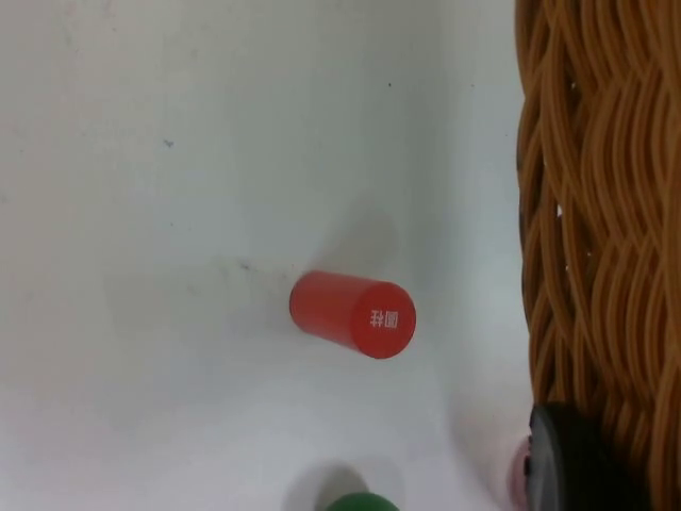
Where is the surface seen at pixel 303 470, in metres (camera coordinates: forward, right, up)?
(0.293, -0.018, -0.091)

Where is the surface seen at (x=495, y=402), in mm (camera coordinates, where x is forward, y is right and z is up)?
(342, 79, -71)

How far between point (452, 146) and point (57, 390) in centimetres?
20.6

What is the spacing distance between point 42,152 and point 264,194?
8.6 cm

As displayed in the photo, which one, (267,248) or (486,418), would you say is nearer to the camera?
(267,248)

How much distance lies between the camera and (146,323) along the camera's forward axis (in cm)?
26.0

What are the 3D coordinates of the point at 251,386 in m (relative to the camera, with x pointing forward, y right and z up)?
(0.280, -0.040, -0.051)

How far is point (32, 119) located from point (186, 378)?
0.374 ft

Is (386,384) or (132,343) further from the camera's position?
(386,384)

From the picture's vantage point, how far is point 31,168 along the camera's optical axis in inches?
9.46

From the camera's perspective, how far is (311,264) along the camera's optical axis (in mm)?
291

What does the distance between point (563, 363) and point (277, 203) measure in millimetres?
176

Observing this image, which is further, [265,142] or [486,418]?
[486,418]

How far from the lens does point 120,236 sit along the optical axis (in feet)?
0.836

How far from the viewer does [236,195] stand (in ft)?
0.901

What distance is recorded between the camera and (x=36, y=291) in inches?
9.54

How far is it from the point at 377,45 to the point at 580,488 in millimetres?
236

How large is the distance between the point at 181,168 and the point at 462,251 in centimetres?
14.4

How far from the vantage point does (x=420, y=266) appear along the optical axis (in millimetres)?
317

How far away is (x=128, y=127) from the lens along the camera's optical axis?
0.255 meters

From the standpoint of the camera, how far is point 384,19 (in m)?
0.302
